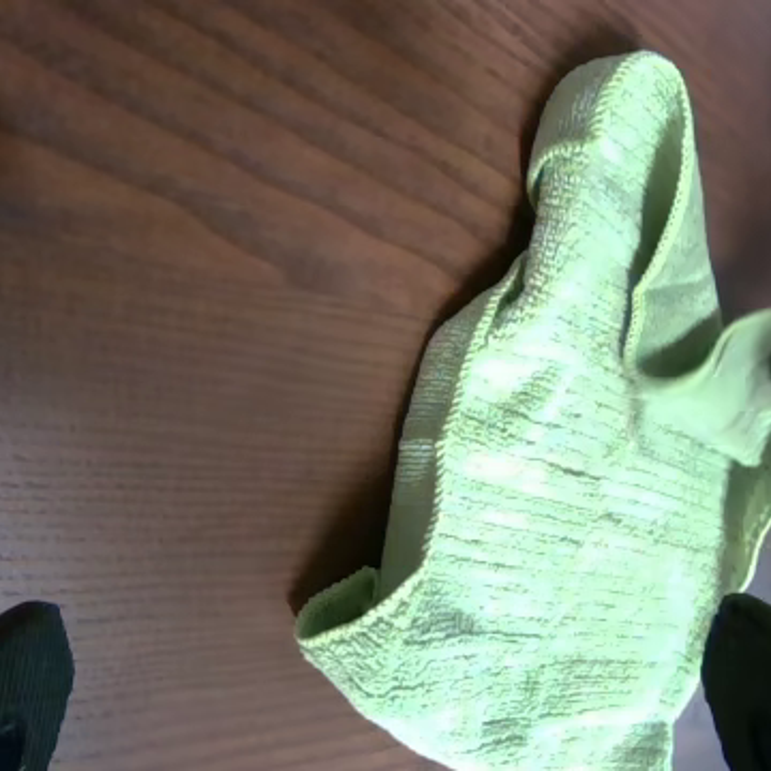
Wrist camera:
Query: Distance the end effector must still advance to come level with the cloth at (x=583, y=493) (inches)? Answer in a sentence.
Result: Moving straight along its axis, the tool tip reaches the level of the cloth at (x=583, y=493) after 6.6 inches.
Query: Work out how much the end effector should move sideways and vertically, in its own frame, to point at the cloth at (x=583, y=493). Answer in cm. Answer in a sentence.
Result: Aligning the claw with the cloth at (x=583, y=493) in gripper coordinates takes 8.7 centimeters right and 9.4 centimeters down.
